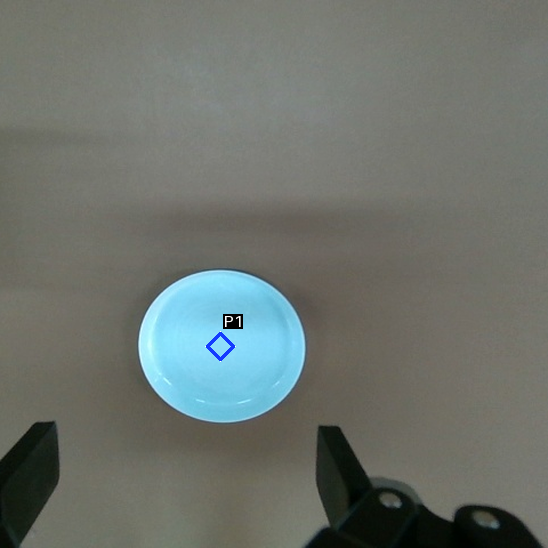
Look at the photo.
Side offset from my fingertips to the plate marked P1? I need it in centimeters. right 1.4 cm
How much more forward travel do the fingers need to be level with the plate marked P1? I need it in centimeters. 34.0 cm
